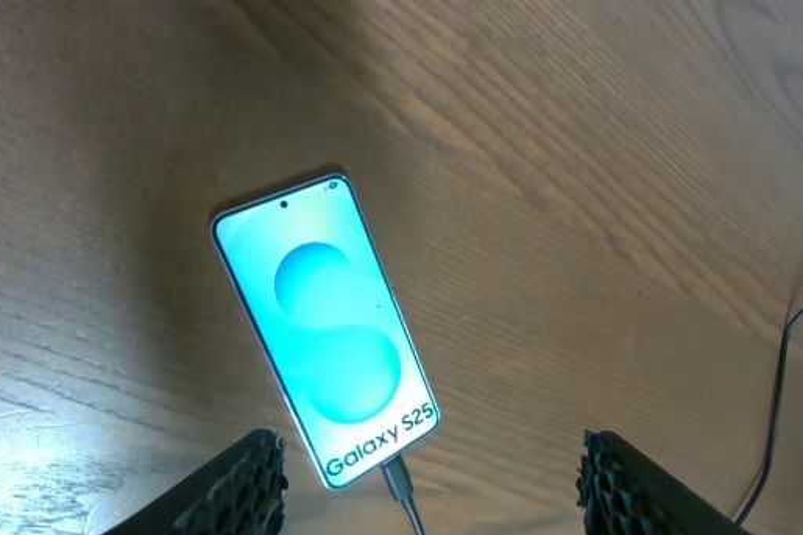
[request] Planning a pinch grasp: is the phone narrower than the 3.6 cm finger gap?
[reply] no
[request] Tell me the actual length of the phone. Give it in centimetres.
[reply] 14.3
